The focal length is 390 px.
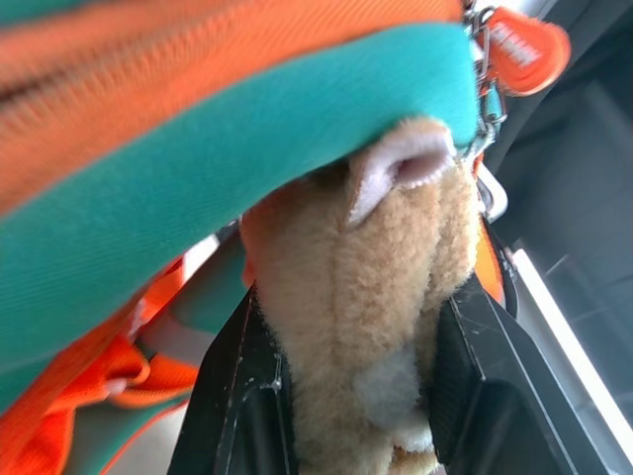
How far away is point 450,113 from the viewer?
0.064m

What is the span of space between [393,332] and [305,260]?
0.060 feet

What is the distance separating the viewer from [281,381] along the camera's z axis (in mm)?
61

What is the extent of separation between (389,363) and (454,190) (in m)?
0.031

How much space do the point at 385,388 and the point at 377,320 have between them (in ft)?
0.042

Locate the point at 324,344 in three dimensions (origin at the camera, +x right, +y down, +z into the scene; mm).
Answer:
(1, 17, 64)

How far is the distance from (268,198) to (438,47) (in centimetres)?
3.5

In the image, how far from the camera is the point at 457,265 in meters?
0.066

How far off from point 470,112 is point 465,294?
32 mm

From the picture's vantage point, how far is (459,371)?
0.060 meters

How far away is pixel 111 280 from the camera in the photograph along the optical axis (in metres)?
0.060

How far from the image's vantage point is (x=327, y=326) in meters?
0.063

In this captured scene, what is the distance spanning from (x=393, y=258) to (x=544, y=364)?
2.9cm

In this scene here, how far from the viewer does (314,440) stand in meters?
0.066

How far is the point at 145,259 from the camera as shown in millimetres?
60

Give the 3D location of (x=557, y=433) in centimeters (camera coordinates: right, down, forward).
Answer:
(3.4, 2.7, 5.4)

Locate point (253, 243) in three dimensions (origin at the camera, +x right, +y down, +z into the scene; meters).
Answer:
(-0.011, 0.001, 0.069)

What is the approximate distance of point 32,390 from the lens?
0.090m
